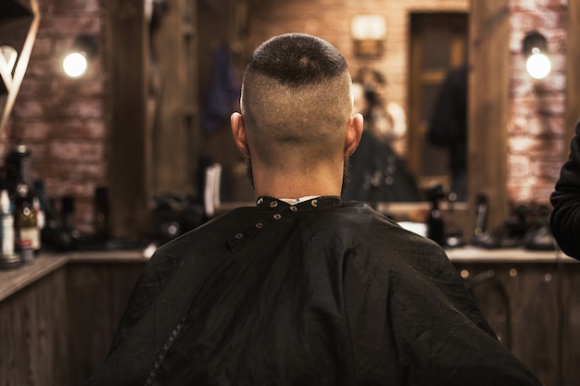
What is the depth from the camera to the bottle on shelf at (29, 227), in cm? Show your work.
Edge pixels: (25, 183), (29, 261)
Actual size across the line of sight: about 29.8 cm
Size in the image = sqrt((29 - 25)^2 + (261 - 183)^2) = 78 px
Focal length: about 780 px
Distance = focal length * actual size / size in the image = 780 * 29.8 / 78 = 298.0 cm
